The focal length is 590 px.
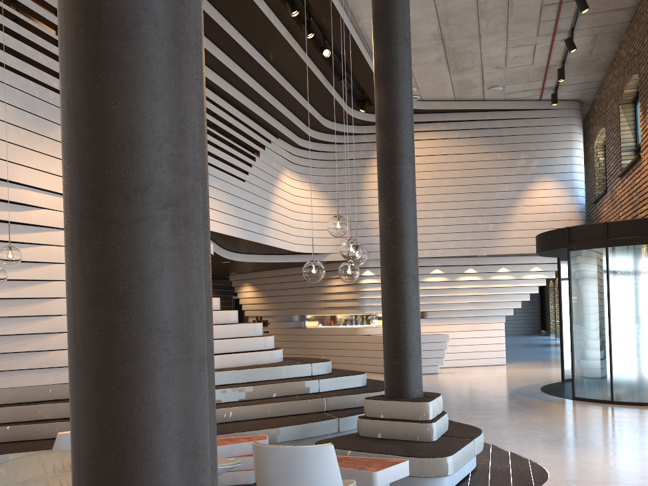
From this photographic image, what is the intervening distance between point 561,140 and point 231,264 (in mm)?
8063

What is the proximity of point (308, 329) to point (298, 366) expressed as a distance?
831cm

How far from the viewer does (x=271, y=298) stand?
16.4 meters

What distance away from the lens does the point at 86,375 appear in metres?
1.39

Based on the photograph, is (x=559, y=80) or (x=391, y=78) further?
(x=559, y=80)

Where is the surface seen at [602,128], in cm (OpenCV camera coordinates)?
(598, -243, 1298)

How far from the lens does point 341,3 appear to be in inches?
362

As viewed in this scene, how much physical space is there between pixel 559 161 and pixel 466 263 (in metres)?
3.06

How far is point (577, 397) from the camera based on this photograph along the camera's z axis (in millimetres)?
9142

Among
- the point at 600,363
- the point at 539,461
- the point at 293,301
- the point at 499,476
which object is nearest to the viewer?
the point at 499,476

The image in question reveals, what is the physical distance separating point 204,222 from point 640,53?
993 cm

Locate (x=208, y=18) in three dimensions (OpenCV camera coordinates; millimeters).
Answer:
(-1577, -3023, 8346)

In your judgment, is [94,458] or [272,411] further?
[272,411]

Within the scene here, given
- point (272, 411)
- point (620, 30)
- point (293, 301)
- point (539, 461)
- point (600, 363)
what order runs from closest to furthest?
point (539, 461)
point (272, 411)
point (600, 363)
point (620, 30)
point (293, 301)

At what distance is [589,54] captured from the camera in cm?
1133

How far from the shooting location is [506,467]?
5.51 meters

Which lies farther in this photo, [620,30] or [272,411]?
[620,30]

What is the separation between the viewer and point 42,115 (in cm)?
602

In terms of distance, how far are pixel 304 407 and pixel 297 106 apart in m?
6.94

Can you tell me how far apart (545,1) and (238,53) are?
15.5 feet

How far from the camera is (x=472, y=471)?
5405mm

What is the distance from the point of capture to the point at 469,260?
14130mm

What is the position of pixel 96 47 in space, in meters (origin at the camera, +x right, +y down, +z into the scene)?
(-0.55, -0.46, 1.46)
